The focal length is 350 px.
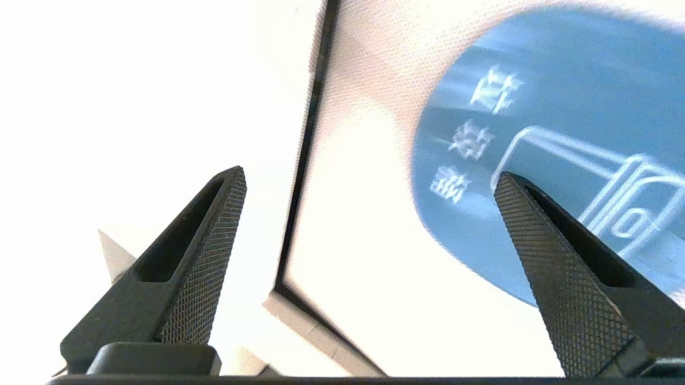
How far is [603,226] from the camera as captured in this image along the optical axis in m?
0.12

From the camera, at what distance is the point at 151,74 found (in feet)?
0.58

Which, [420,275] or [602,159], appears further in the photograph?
[420,275]

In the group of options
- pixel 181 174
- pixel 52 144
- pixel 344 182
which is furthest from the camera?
pixel 52 144

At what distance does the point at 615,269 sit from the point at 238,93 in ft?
0.47

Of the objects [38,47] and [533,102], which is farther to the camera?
[38,47]

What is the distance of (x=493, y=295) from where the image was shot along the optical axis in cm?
15.1

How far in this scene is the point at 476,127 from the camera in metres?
0.12

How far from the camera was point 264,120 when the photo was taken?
0.15 metres

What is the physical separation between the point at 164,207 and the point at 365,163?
0.16m

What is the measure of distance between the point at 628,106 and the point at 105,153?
0.29m

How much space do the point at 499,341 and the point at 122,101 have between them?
0.24 metres

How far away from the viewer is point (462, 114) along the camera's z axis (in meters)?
0.12

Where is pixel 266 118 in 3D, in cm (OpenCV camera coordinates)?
(-3.4, -3.4, 15.4)

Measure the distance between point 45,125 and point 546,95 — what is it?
13.59 inches

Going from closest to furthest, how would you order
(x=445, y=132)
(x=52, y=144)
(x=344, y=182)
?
(x=445, y=132) < (x=344, y=182) < (x=52, y=144)

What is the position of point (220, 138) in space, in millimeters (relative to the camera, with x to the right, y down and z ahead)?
(-61, -29, 174)

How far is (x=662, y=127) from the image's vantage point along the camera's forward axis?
96 mm

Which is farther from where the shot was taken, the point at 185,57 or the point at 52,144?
the point at 52,144

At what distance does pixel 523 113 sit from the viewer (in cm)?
11.2

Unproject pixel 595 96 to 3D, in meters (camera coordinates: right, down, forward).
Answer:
(0.073, -0.029, 0.100)

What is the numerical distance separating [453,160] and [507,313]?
7.4cm

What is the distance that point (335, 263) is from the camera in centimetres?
19.3
